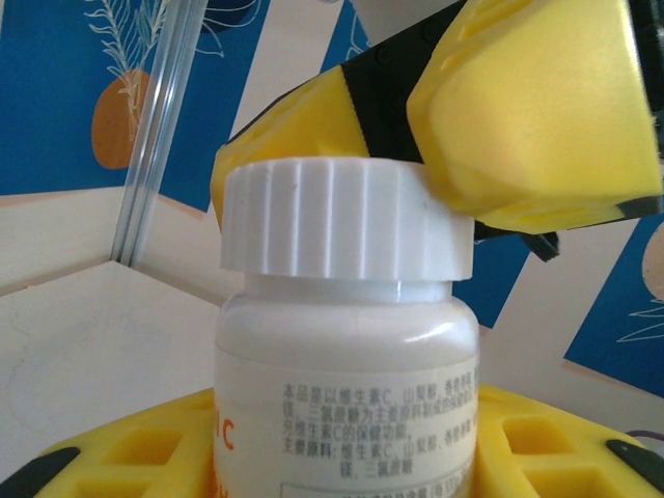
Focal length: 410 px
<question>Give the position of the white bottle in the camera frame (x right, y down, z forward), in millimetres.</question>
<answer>[2, 15, 49]</answer>
